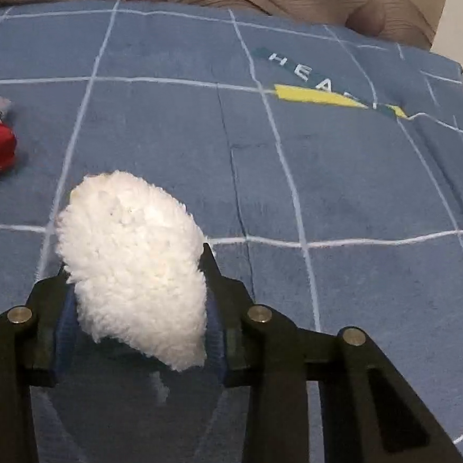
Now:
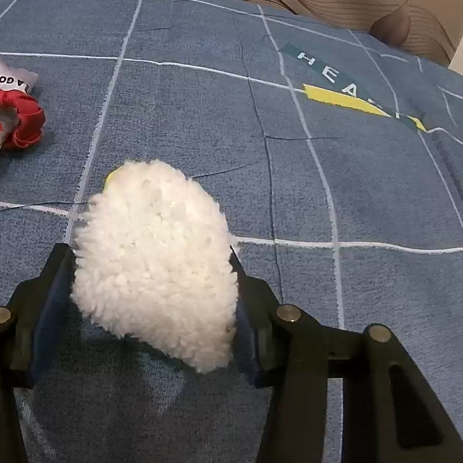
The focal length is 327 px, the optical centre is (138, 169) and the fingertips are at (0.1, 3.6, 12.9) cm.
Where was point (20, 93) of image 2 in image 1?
out of view
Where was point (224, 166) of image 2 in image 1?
[193, 173]
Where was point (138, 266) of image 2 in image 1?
[103, 272]
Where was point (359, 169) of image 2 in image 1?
[333, 165]
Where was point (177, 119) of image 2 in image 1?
[147, 132]
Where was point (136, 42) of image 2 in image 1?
[107, 60]
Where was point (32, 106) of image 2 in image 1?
[4, 132]
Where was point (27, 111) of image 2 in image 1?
out of view
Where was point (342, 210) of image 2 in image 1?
[314, 208]
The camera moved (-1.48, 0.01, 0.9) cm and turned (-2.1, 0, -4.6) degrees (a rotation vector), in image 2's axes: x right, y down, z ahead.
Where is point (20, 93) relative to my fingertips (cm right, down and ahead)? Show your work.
Same point in image 1: out of view, so can't triangulate
Estimated depth ~ 14.4 cm
Right of the camera ~ -5.6 cm
Down from the camera ~ -3.6 cm
Offset = (right, down, depth) - fingertips = (-5.6, -3.6, 14.4) - (0.1, 3.6, 12.9) = (-5.7, -7.2, 1.5) cm
Would closing now pinch that exact spot? no
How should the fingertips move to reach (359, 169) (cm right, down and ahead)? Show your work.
Same point in image 1: (333, 165)
Lens distortion: too large to triangulate
Estimated depth ~ 16.4 cm
Right of the camera ~ 13.3 cm
Down from the camera ~ 0.0 cm
Offset = (right, down, depth) - fingertips = (13.3, 0.0, 16.4) - (0.1, 3.6, 12.9) = (13.2, -3.6, 3.5) cm
Would closing now pinch that exact spot? no
